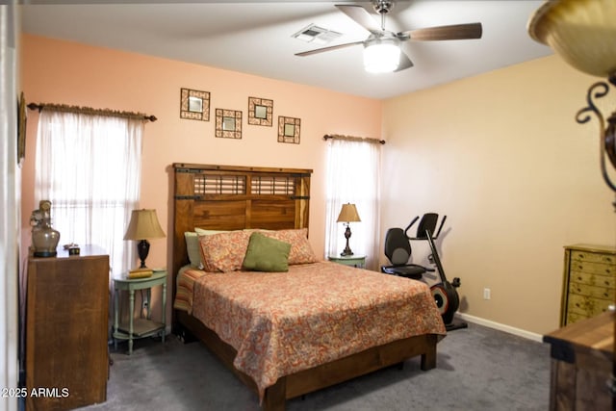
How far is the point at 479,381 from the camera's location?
2.94 meters

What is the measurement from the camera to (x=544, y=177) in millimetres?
3703

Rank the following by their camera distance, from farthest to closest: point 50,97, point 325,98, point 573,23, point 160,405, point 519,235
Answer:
point 325,98 > point 519,235 > point 50,97 > point 160,405 > point 573,23

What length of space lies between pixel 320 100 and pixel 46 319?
372 centimetres

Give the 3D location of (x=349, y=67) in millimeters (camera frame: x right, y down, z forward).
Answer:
(443, -1455, 4055)

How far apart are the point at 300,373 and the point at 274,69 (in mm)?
3082

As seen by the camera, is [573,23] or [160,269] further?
[160,269]

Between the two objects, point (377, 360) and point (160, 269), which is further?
point (160, 269)

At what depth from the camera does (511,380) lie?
116 inches

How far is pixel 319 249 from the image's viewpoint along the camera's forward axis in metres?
4.99

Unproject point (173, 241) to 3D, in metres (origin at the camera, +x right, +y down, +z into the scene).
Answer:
(-1.37, 0.36, 3.90)

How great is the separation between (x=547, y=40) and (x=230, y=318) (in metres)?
2.39

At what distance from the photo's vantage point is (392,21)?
2.90 meters

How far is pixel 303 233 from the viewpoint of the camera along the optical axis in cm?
427

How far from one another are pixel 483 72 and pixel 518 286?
7.51 ft

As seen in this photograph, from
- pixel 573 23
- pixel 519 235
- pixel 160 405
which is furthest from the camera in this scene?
pixel 519 235

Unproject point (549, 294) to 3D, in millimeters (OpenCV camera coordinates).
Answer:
(2297, 843, 3652)

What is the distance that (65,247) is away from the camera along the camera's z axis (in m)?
2.78

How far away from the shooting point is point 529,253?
3811 millimetres

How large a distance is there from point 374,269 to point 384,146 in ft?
5.76

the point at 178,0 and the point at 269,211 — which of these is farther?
the point at 269,211

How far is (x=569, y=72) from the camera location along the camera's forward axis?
350 cm

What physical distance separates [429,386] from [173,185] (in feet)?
9.67
